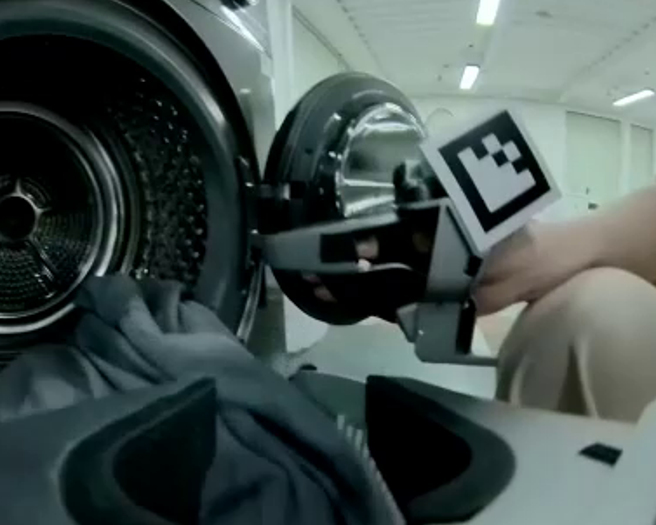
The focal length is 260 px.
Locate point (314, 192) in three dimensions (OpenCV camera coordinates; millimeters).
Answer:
(-18, -96, 349)

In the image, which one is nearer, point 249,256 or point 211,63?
point 211,63

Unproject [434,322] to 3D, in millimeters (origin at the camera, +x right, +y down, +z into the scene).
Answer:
(70, 39, 167)

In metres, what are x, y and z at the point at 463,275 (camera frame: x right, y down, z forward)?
(0.074, 0.007, 0.137)

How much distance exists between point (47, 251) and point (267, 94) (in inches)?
22.68

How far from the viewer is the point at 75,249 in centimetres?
44.9

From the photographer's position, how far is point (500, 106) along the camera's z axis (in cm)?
12.1

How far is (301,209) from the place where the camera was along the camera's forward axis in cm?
34.9

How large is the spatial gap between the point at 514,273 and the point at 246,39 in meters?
0.39

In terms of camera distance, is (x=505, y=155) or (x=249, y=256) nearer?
(x=505, y=155)

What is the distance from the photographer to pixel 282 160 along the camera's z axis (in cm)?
32.5

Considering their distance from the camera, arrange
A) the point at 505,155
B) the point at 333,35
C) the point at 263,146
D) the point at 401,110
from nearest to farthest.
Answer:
the point at 505,155 < the point at 263,146 < the point at 401,110 < the point at 333,35

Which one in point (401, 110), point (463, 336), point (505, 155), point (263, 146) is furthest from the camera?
point (401, 110)

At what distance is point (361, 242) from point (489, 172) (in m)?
0.08

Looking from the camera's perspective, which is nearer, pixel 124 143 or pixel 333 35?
pixel 124 143

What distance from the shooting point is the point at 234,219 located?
13.19 inches

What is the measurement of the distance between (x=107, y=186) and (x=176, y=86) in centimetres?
47.1

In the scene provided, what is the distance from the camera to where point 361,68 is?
396.1 cm

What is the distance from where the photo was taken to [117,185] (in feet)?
1.63

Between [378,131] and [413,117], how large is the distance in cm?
12.7

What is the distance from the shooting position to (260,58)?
0.30 m

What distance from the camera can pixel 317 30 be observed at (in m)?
2.52

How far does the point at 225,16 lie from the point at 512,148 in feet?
1.08
